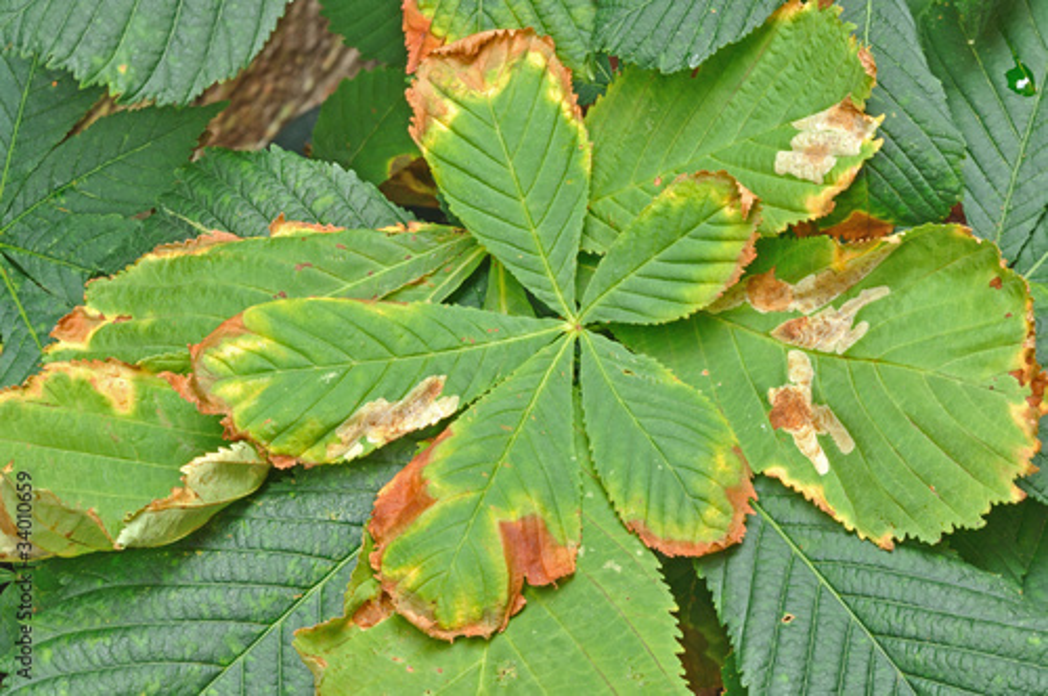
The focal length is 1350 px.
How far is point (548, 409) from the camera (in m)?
0.399
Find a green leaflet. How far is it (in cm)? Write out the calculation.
Location: (237, 286)
Opposite edges: (57, 332), (464, 235)
Size in the image = √((464 - 57)² + (332 - 235)²) = 418 px
Real size ≈ 13.0 cm
Depth = focal length · real size / size in the image = 1350 · 13.0 / 418 = 42.0 cm
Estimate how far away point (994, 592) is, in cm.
40.9
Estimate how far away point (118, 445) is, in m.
0.406
